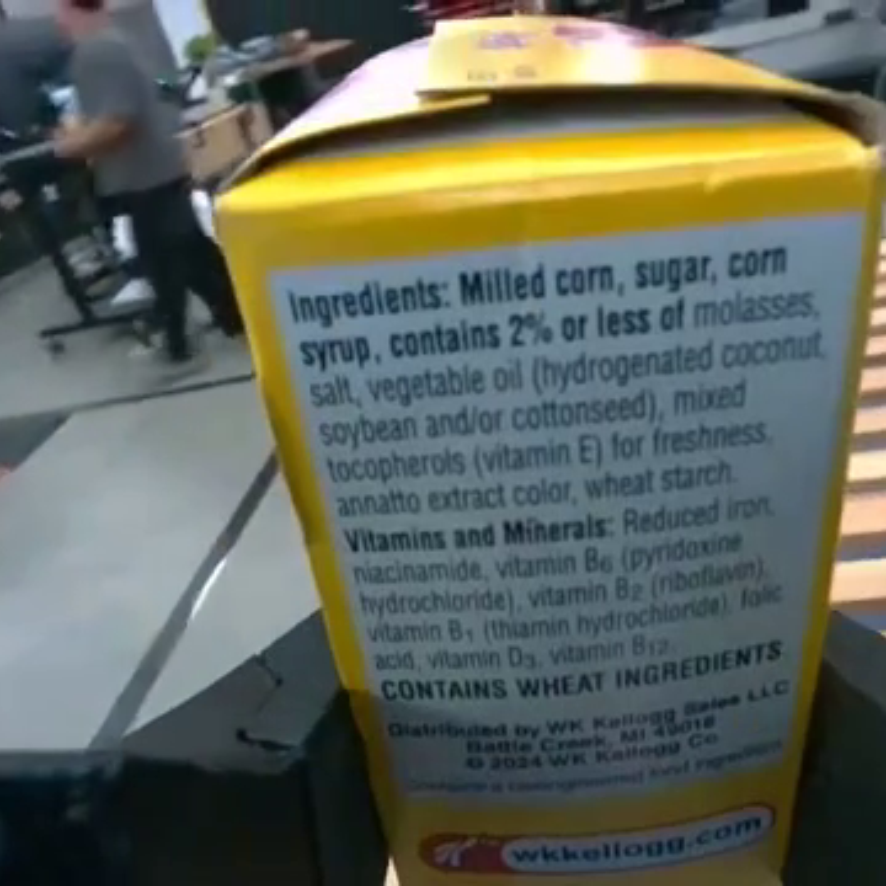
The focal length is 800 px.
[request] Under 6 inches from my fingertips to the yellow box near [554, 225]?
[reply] yep
